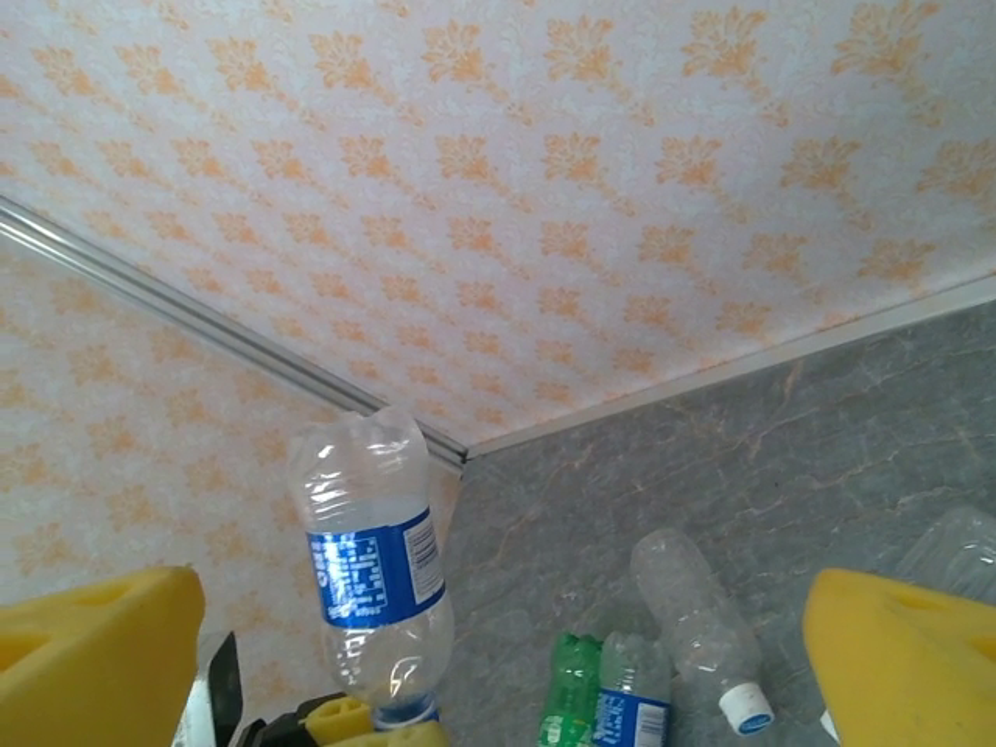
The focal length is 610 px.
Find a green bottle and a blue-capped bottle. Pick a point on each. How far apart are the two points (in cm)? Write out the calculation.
Green bottle: at (571, 699), depth ~ 52.3 cm
Blue-capped bottle: at (358, 467), depth ~ 26.3 cm
Offset across the image ~ 27.2 cm
Depth offset = 52.3 - 26.3 = 26.0 cm
Distance = sqrt(offset across the image**2 + depth offset**2) = sqrt(27.2**2 + 26.0**2) = 37.6 cm
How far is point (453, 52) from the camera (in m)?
0.45
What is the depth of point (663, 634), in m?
0.49
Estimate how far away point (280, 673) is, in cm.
79.1
